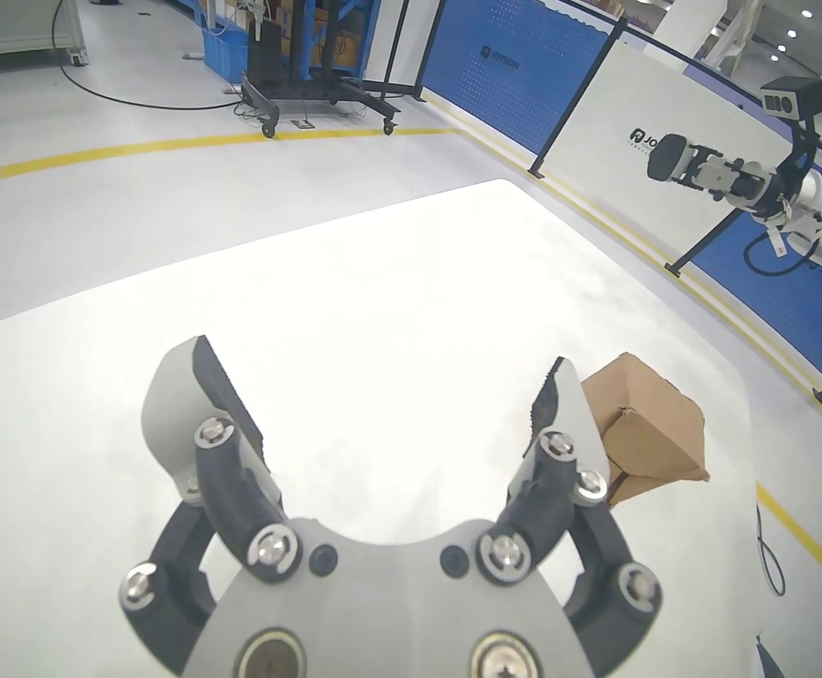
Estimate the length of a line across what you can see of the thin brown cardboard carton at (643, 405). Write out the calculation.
Physical span ≈ 10.3 cm
Edges: (632, 355), (662, 484)
Span in the image = √((662 - 632)² + (484 - 355)²) = 132 px
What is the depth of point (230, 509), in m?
0.065
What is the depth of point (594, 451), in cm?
8.5
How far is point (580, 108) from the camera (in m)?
2.244
